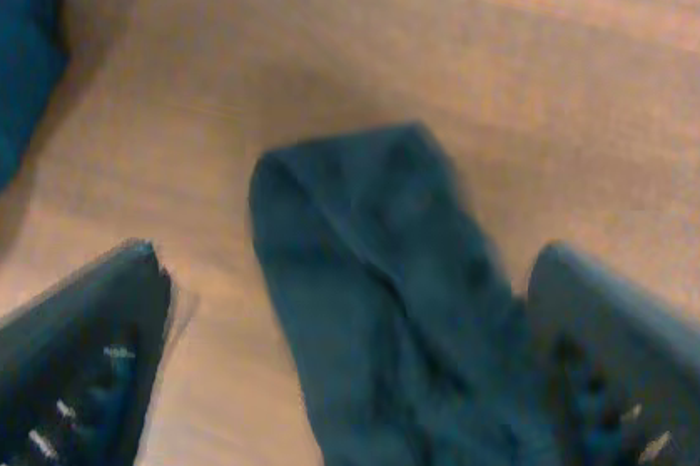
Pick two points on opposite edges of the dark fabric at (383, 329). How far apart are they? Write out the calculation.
True span ≈ 15.2 cm
Endpoints: (294, 357), (509, 291)
Span in pixels = √((509 − 294)² + (357 − 291)²) = 225 px
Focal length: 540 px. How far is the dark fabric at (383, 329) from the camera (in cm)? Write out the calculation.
Depth = focal length × true span ÷ span in pixels = 540 × 15.2 ÷ 225 = 36.5 cm
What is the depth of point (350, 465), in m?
0.34
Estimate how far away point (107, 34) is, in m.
0.49
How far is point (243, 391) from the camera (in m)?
0.36
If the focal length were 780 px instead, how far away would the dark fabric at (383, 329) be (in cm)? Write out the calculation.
Depth = focal length × true span ÷ span in pixels = 780 × 15.2 ÷ 225 = 52.7 cm
